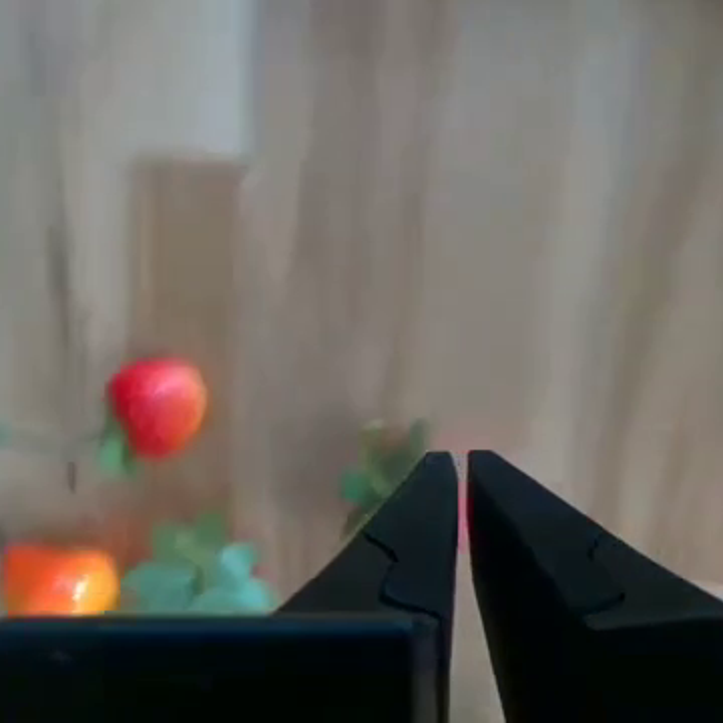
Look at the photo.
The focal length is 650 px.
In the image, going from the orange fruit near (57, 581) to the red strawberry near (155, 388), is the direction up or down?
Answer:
Up
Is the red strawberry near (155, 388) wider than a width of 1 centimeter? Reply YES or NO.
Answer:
YES
